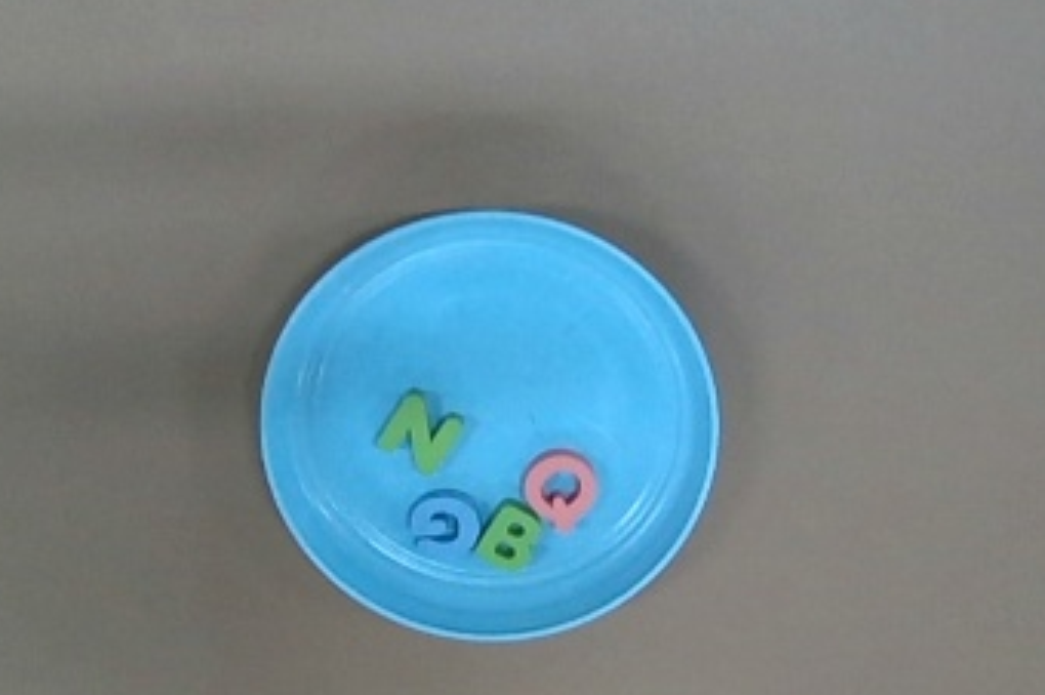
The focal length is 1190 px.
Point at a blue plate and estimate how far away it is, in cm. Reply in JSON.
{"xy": [493, 422], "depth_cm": 53.5}
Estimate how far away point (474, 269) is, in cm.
51.5
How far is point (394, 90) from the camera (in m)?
0.501
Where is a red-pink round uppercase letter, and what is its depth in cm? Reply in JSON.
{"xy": [560, 508], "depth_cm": 54.0}
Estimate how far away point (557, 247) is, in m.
0.506
